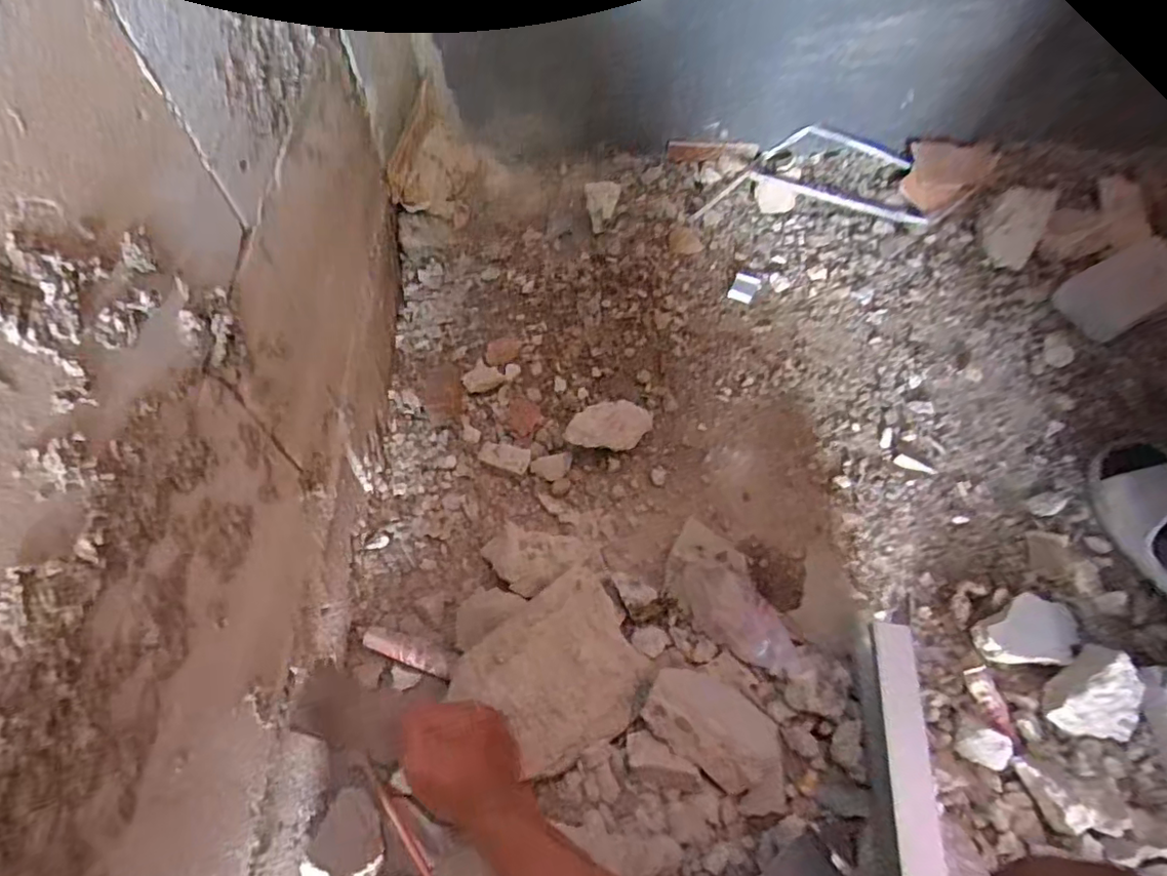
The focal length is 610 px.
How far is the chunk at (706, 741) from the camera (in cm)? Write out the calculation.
Edges: (651, 685), (786, 806)
Actual span ~ 16.9 cm
Span in pixels = sqrt((786 - 651)**2 + (806 - 685)**2) = 181 px
Distance = focal length * actual span / span in pixels = 610 * 16.9 / 181 = 57.0 cm
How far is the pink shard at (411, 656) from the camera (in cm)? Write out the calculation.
Edges: (361, 636), (450, 666)
Actual span ~ 9.9 cm
Span in pixels = sqrt((450 - 361)**2 + (666 - 636)**2) = 94 px
Distance = focal length * actual span / span in pixels = 610 * 9.9 / 94 = 64.2 cm
